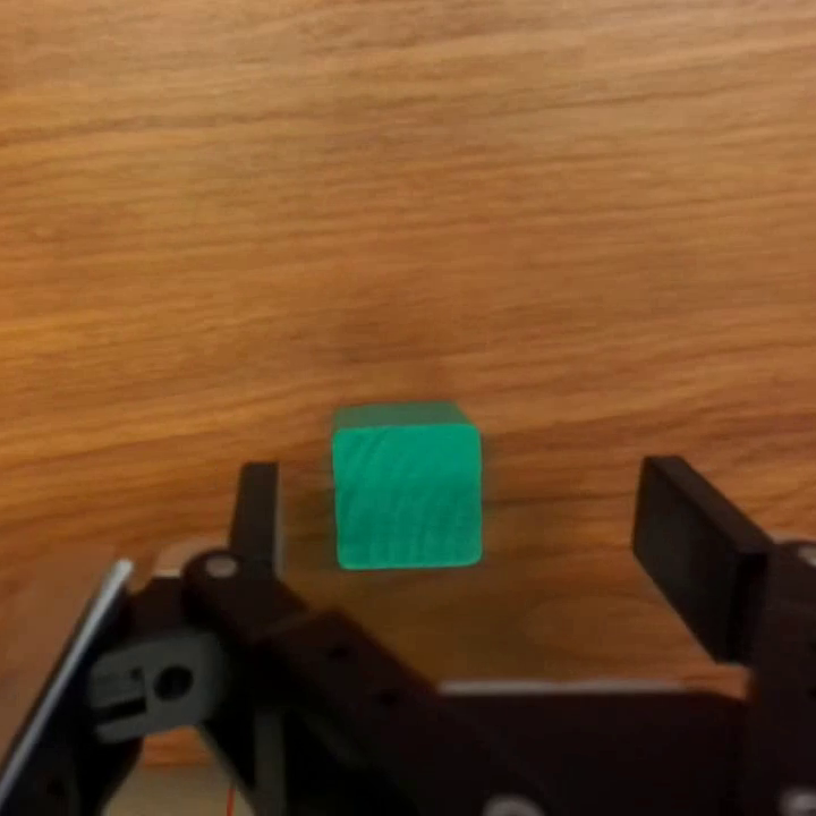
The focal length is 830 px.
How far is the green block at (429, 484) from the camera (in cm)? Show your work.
Actual size ≈ 3.0 cm
Edges: (335, 487), (481, 483)
Size in pixels = √((481 − 335)² + (487 − 483)²) = 146 px
Depth = focal length × actual size / size in pixels = 830 × 3.0 / 146 = 17.1 cm
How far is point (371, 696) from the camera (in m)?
0.087
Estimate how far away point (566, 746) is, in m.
0.088
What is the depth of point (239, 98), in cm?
18.6
